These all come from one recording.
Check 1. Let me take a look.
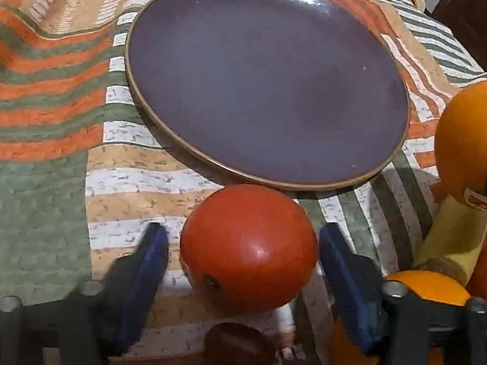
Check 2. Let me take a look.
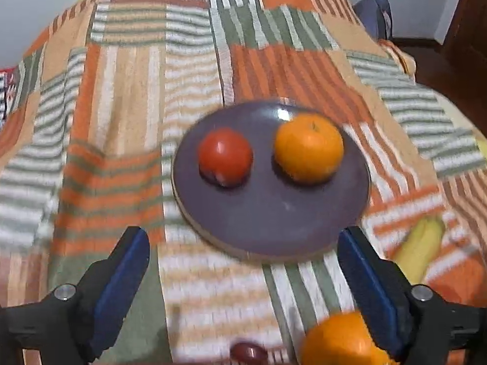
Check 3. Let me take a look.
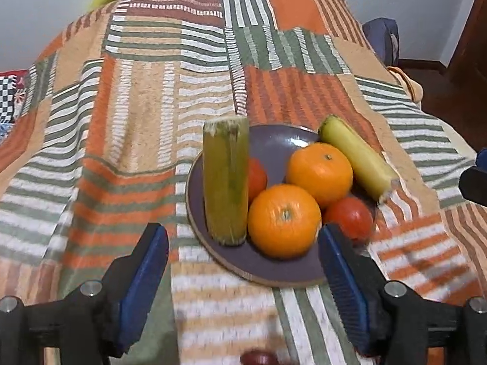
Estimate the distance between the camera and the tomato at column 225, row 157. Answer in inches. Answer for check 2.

10.5

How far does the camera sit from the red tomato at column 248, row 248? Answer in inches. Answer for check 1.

3.6

